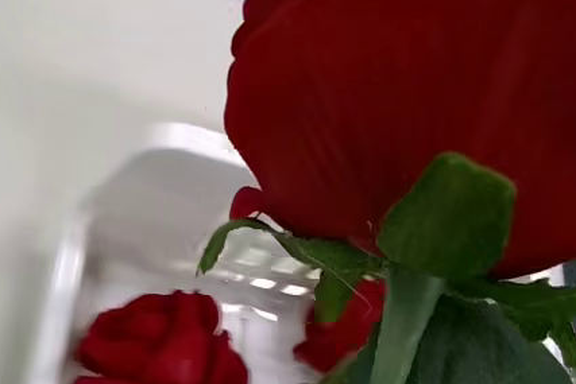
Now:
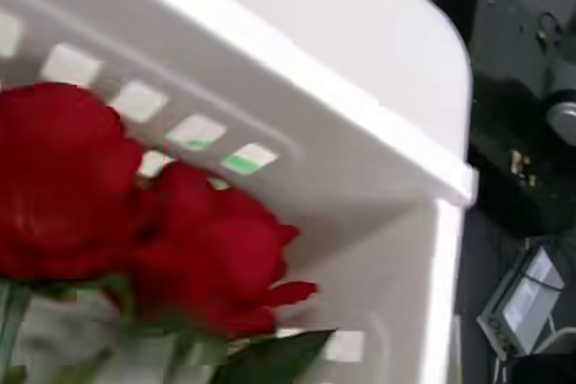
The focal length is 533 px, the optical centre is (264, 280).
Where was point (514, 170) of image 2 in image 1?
out of view
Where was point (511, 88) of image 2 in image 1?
out of view
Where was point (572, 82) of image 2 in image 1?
out of view
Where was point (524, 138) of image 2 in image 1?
out of view
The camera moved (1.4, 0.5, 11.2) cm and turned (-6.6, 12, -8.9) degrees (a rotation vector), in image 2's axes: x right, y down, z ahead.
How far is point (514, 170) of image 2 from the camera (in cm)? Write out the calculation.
In image 1: out of view, so can't triangulate
Estimated depth ≈ 161.0 cm
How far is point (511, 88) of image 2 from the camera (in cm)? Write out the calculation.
In image 1: out of view, so can't triangulate
Estimated depth ≈ 166.7 cm
